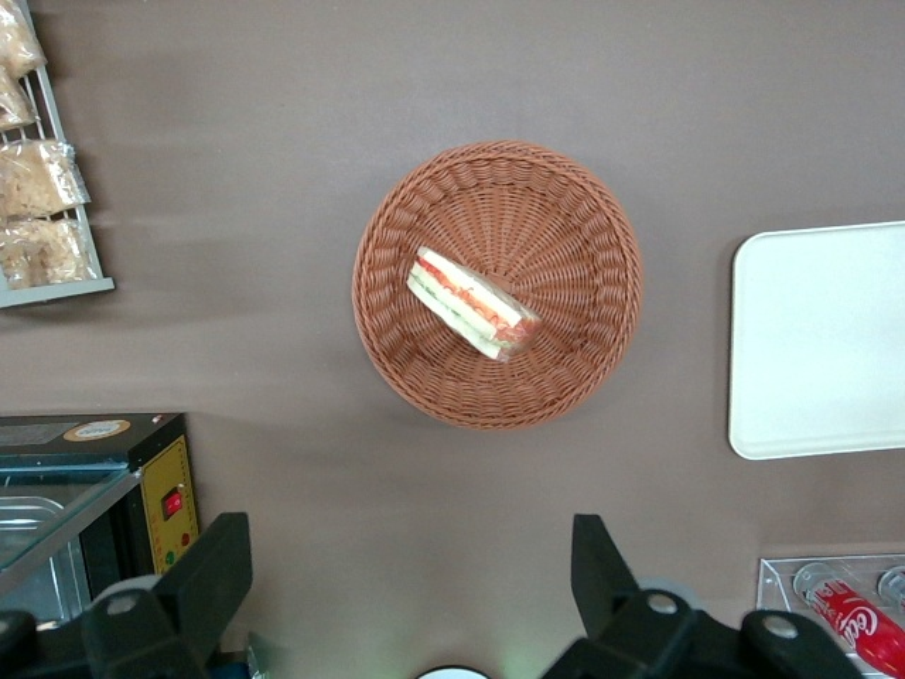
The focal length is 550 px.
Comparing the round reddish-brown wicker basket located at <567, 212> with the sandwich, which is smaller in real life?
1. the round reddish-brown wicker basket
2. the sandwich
2
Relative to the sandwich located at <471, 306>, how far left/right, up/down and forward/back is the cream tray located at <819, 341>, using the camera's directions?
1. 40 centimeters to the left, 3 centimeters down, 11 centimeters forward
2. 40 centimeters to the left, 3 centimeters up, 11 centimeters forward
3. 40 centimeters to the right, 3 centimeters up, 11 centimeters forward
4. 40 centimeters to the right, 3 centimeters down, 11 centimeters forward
4
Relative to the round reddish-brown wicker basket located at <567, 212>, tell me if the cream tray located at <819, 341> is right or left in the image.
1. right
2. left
1
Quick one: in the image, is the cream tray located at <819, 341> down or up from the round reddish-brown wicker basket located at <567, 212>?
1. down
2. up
1
